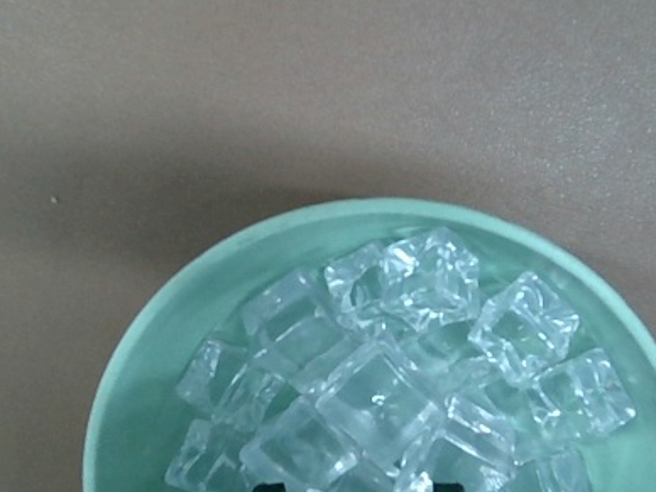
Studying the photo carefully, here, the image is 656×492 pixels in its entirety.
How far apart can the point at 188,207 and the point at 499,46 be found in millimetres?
96

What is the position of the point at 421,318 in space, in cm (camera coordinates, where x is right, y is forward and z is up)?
(2.2, 15.4, -1.7)

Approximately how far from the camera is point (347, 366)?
158mm

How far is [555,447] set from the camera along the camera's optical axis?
0.499 feet

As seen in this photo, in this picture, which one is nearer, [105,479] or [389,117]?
[105,479]

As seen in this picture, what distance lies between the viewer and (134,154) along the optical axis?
0.624 ft

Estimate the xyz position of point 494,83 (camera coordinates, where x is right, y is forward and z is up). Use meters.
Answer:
(0.045, 0.175, 0.044)

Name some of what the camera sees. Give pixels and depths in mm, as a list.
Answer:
- bowl (129,381): 151 mm

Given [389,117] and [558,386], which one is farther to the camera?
[389,117]

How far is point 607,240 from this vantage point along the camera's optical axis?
0.175 metres

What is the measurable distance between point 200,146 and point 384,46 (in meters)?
0.057

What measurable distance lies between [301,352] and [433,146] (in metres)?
0.066

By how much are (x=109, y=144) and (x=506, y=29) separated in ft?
0.371

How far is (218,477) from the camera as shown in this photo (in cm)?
16.6

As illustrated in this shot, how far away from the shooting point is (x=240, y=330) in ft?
0.535

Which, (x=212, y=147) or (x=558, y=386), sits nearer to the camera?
(x=558, y=386)

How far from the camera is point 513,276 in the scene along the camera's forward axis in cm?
14.5

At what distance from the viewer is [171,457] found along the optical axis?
16.6cm
